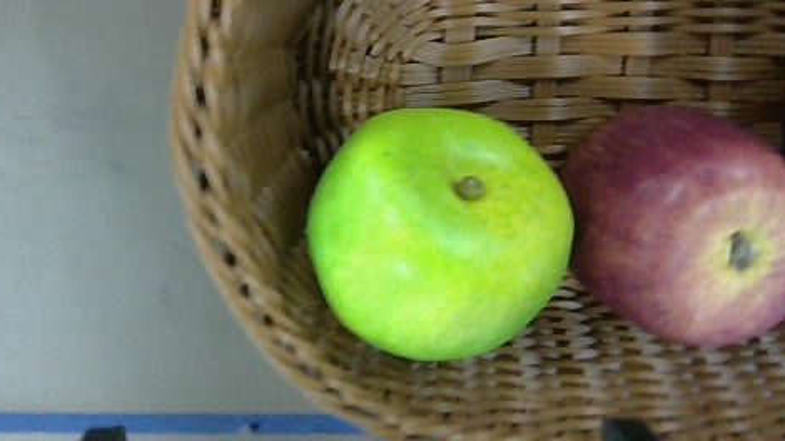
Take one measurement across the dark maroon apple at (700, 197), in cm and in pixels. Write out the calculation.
Real size: about 6.9 cm
Endpoints: (638, 323), (736, 126)
Size in pixels = sqrt((736 - 638)^2 + (323 - 126)^2) = 220 px
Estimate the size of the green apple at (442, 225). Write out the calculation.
Real size: about 8.1 cm
Endpoints: (344, 324), (526, 142)
Size in pixels = sqrt((526 - 344)^2 + (324 - 142)^2) = 257 px
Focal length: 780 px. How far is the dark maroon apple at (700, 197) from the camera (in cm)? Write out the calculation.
Distance = focal length * real size / size in pixels = 780 * 6.9 / 220 = 24.5 cm
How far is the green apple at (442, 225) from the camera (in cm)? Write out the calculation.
Distance = focal length * real size / size in pixels = 780 * 8.1 / 257 = 24.6 cm
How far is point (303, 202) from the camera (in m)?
0.287
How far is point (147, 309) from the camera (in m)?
0.321
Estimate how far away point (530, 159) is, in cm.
24.2
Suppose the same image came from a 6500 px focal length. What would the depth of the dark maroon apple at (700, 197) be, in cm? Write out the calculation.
Distance = focal length * real size / size in pixels = 6500 * 6.9 / 220 = 203.9 cm
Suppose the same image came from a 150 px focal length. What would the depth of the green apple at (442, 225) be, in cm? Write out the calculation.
Distance = focal length * real size / size in pixels = 150 * 8.1 / 257 = 4.7 cm
